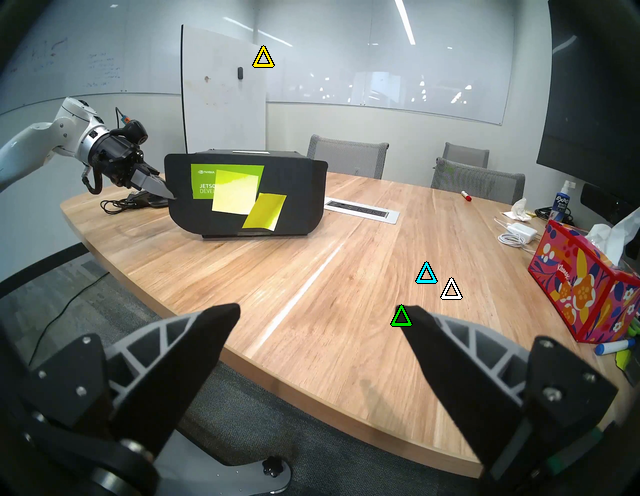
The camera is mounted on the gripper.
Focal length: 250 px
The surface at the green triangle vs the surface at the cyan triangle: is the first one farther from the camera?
No

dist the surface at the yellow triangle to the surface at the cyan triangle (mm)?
3206

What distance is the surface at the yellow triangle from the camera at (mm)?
2599

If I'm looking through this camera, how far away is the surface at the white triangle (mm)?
391

